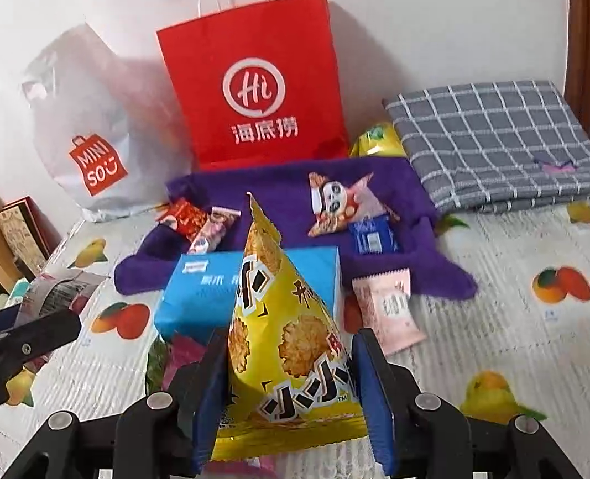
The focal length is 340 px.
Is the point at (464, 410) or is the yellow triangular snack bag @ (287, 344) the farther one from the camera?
The point at (464, 410).
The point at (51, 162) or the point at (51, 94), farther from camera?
The point at (51, 162).
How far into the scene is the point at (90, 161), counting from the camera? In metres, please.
0.468 metres.
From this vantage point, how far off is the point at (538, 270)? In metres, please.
0.298 metres.
